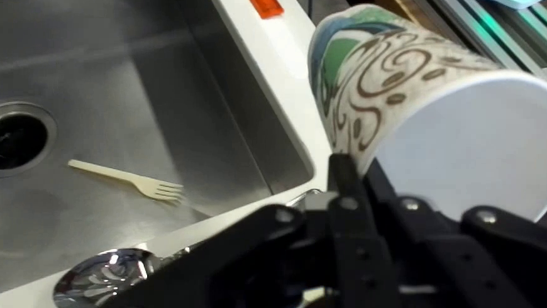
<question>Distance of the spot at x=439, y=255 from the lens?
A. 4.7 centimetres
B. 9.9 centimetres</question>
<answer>B</answer>
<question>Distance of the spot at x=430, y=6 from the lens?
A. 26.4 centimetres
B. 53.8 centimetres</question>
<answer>B</answer>
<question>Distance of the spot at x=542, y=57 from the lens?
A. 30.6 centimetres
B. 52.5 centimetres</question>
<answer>B</answer>
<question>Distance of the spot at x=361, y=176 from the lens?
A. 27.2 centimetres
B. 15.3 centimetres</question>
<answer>B</answer>
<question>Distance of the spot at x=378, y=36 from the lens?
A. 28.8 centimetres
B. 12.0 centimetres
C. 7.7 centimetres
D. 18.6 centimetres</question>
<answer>D</answer>
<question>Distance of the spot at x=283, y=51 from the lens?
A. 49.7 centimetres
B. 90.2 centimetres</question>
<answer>A</answer>
